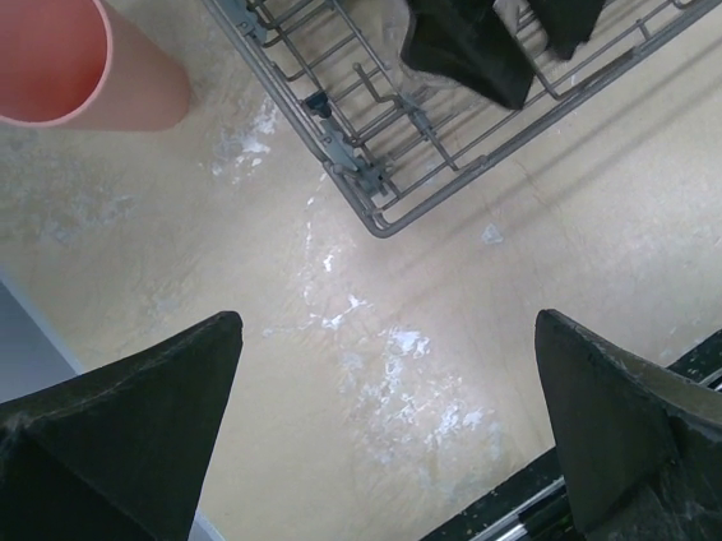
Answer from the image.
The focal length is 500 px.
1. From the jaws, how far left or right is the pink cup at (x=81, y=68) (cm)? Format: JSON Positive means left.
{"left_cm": 22.0}
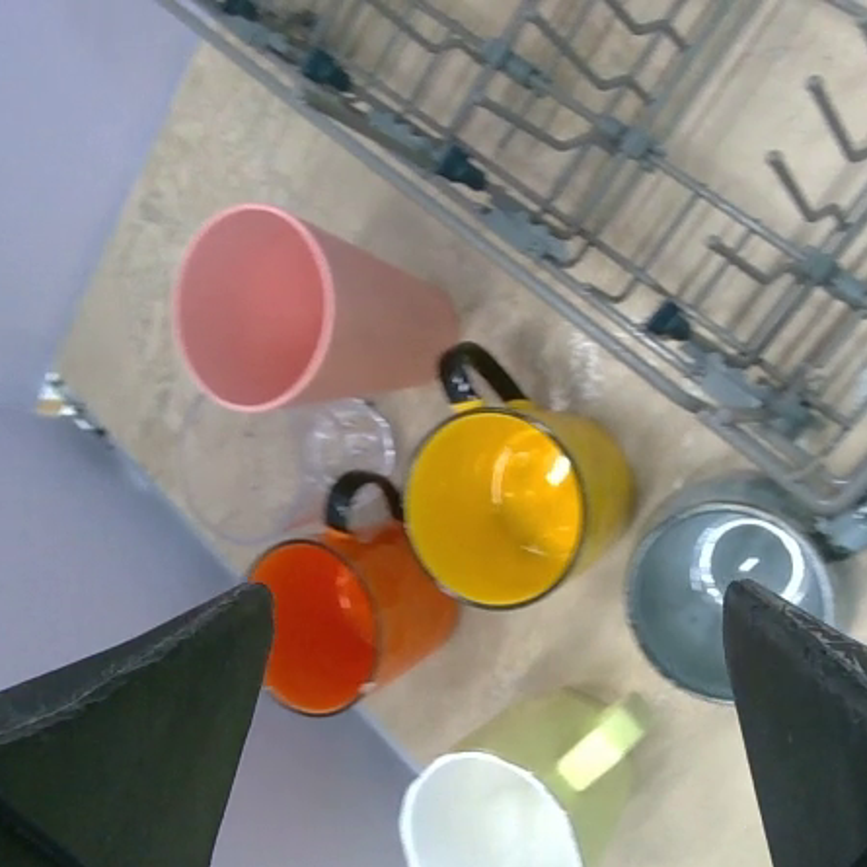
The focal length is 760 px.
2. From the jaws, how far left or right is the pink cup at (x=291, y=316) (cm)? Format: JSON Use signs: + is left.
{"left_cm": 11.6}
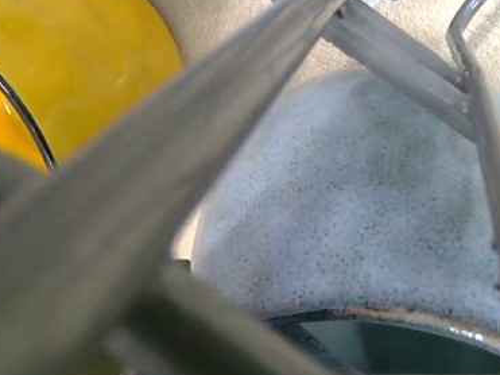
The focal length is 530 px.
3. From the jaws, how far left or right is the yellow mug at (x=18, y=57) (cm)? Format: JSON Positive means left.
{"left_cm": 3.9}
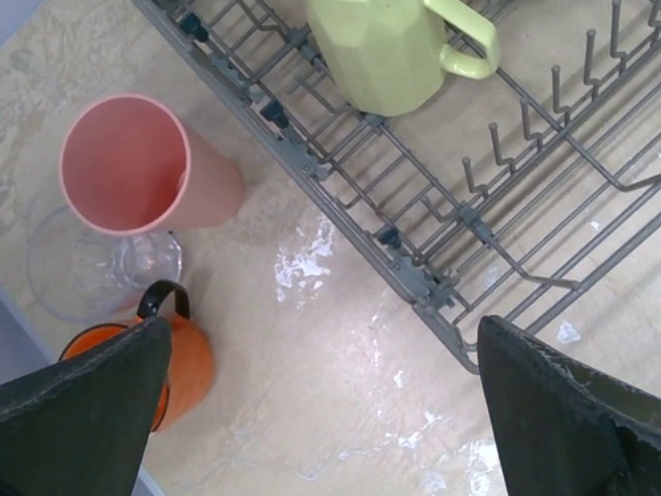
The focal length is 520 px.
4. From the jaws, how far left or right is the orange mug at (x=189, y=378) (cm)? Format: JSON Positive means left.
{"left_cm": 11.0}
